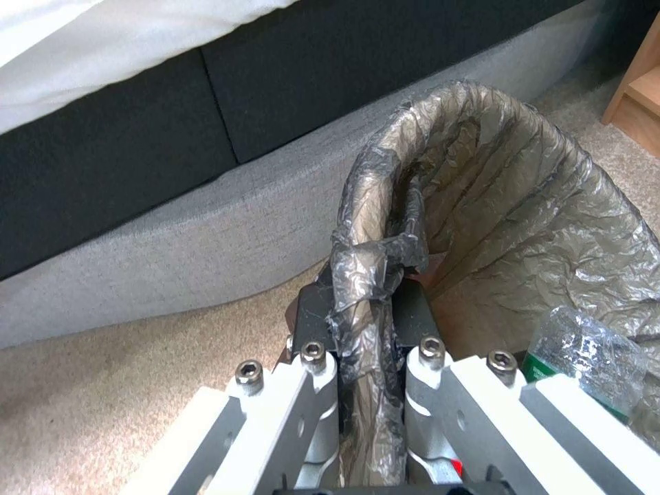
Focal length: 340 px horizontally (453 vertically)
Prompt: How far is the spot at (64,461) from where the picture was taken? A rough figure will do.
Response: approximately 454 millimeters

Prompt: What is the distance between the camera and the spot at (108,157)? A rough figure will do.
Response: approximately 329 millimeters

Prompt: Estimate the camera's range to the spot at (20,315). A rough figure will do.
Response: approximately 428 millimeters

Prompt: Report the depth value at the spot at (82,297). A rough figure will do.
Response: approximately 423 millimeters

